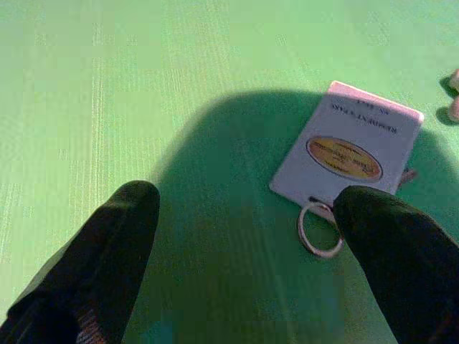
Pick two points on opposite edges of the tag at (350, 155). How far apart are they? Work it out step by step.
Real size ≈ 5.1 cm
Edge pixels: (299, 136), (402, 175)
Apparent size = sqrt((402 - 299)^2 + (175 - 136)^2) = 110 px
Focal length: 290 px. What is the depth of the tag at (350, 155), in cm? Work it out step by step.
Depth = focal length * real size / apparent size = 290 * 5.1 / 110 = 13.4 cm
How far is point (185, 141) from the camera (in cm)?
14.6
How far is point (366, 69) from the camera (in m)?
0.173
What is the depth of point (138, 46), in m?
0.180
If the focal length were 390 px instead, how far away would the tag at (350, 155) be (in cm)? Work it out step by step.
Depth = focal length * real size / apparent size = 390 * 5.1 / 110 = 18.1 cm
